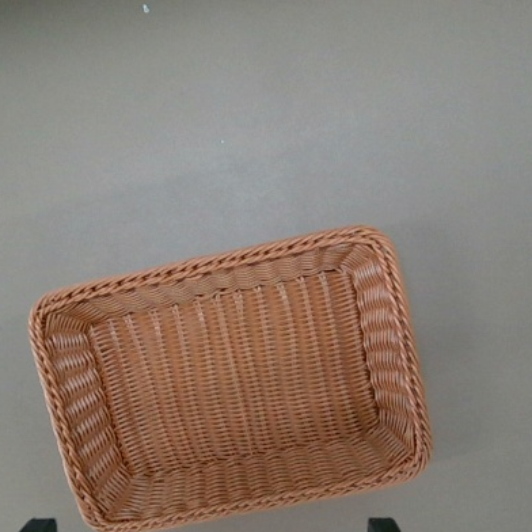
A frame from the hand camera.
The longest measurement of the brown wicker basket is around 34.1 cm.
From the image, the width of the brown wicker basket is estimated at 24.0 cm.
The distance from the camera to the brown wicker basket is 47.2 cm.
